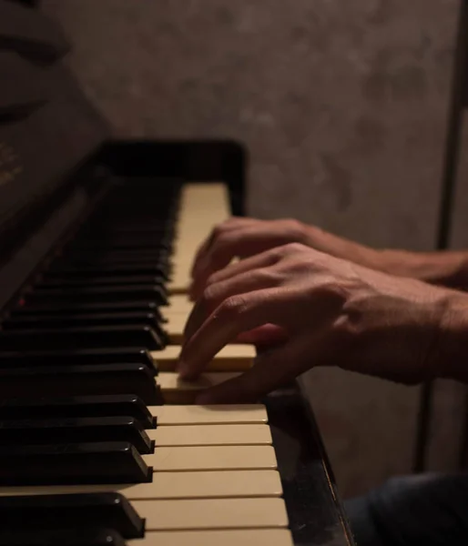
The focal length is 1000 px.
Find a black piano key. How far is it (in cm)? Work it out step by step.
Pixel: (88, 308)
Opposite edges: (10, 312), (157, 307)
Size in the image = √((157 - 10)² + (312 - 307)²) = 147 px
Actual size ≈ 9.3 cm
Distance = focal length · actual size / size in the image = 1000 · 9.3 / 147 = 63.3 cm
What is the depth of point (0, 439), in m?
0.483
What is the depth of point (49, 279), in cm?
68.8
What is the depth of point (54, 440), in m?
0.483
